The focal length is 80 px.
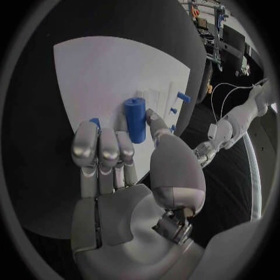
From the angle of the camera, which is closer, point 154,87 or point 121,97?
point 121,97

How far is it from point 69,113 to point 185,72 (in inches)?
12.22

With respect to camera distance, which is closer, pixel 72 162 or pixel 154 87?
pixel 72 162

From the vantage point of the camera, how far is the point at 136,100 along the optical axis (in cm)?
11.0

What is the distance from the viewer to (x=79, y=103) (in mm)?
73

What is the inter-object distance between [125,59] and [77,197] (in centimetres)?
23.4

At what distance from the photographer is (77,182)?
4.60 inches

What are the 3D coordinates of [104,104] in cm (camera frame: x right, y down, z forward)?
(-4.5, -3.8, 9.5)

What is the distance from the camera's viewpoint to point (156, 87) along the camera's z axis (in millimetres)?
143

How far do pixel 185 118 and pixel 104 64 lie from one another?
54.8 centimetres

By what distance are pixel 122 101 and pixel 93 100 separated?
44 mm

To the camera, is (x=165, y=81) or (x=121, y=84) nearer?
(x=121, y=84)

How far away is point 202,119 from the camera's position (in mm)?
1440

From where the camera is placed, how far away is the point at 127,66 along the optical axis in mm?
89

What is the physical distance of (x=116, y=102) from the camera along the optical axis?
0.351 feet

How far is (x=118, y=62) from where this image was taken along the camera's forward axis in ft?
0.258

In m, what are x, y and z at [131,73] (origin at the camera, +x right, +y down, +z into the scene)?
(-0.010, -0.076, 0.097)
